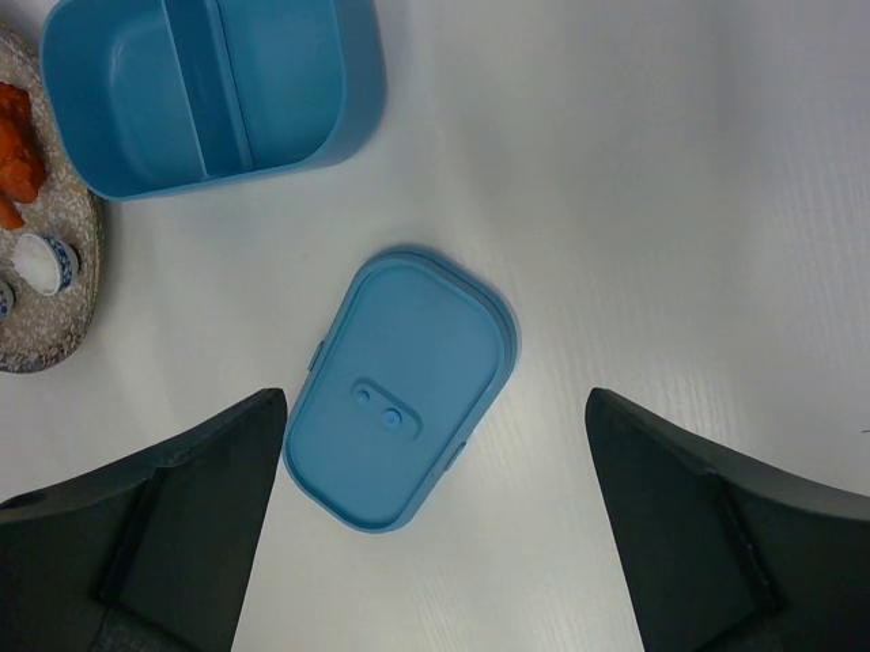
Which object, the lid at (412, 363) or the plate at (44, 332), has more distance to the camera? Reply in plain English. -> The plate is farther.
